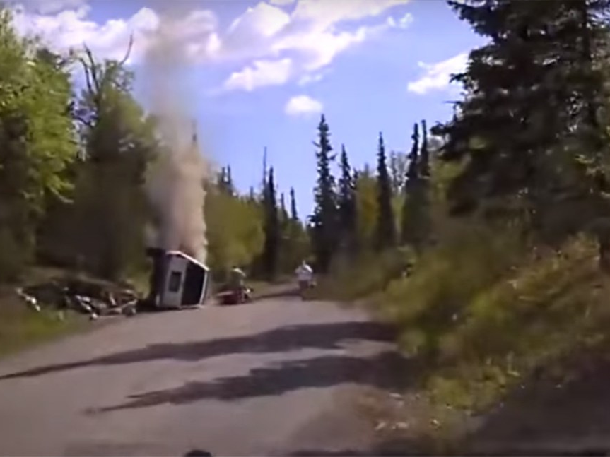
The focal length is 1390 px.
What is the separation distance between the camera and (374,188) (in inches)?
1394

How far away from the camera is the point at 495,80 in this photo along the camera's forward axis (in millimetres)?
25292

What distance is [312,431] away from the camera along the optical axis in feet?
48.1

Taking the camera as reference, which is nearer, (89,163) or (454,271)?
(454,271)

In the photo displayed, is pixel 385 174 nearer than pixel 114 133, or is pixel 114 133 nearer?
pixel 385 174

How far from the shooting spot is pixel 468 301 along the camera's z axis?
23955mm

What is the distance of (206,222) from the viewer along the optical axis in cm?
5814

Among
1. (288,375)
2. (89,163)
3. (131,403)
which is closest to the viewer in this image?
(131,403)

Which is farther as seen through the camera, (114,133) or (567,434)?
(114,133)

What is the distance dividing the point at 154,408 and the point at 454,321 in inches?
312

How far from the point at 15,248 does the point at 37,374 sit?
14430 mm

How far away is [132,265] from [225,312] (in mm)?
3907

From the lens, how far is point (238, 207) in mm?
66789

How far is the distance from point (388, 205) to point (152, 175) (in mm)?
13182

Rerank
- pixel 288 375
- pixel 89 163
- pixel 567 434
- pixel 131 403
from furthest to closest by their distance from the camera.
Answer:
pixel 89 163 → pixel 288 375 → pixel 131 403 → pixel 567 434

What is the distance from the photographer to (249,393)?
18.1 m

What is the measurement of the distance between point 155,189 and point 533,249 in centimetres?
2124

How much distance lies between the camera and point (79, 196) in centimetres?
4176

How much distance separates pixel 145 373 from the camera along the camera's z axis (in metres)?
21.2

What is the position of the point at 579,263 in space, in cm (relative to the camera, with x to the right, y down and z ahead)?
(436, 55, 2203)

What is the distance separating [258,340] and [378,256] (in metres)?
2.98

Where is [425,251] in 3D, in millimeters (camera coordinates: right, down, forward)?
(2313, 435, 26679)

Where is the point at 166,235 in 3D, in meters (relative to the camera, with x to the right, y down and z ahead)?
(-4.60, 0.23, 46.12)
